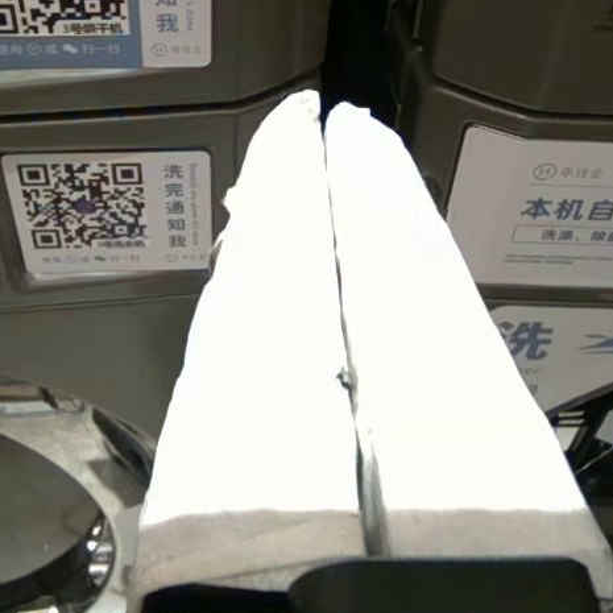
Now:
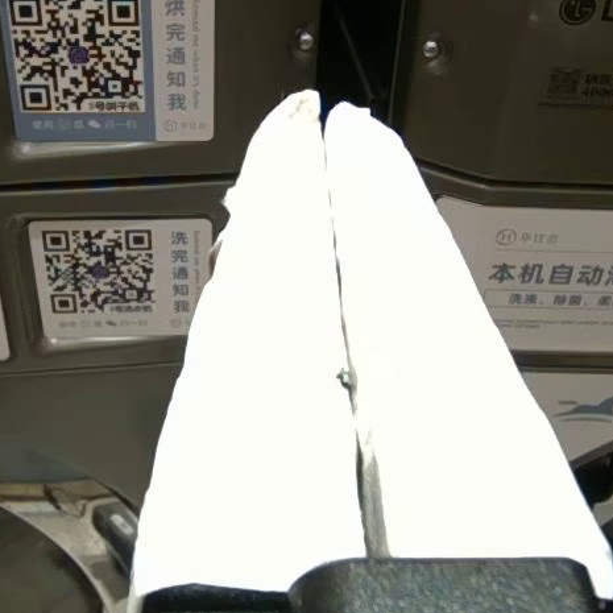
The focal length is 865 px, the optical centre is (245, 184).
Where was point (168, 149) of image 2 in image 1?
[157, 76]
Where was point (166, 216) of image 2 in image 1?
[158, 149]
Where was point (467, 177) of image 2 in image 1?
[505, 106]
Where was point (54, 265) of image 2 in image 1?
[33, 200]
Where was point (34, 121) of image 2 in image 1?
out of view
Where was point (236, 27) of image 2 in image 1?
out of view
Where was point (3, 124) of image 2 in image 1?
out of view
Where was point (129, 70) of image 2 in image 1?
out of view
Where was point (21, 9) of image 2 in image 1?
out of view
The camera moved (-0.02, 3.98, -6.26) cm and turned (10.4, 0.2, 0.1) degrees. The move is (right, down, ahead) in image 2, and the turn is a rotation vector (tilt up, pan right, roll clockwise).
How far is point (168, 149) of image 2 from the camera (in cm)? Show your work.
Match in image 1: (157, 76)
Lens distortion: small
With the camera's turn undone = (157, 76) rotated by (-10.4, -0.2, -0.1) degrees = (154, 234)
Parallax in y = 234 - 149 = 85 px
Pixels from centre = 234 - 184 = 50 px
Depth = (focal length × move down - pixels from centre × move ahead) / parallax = (865 × 3.98 - 50 × (-6.26)) / 85 = (3442.7 - (-313)) / 85 = 3755.7 / 85 = 44.2 cm
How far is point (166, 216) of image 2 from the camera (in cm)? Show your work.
Match in image 1: (158, 149)
Lens distortion: small
With the camera's turn undone = (158, 149) rotated by (-10.4, -0.2, -0.1) degrees = (154, 307)
Parallax in y = 307 - 216 = 91 px
Pixels from centre = 307 - 184 = 123 px
Depth = (focal length × move down - pixels from centre × move ahead) / parallax = (865 × 3.98 - 123 × (-6.26)) / 91 = (3442.7 - (-769.98)) / 91 = 4212.68 / 91 = 46.3 cm
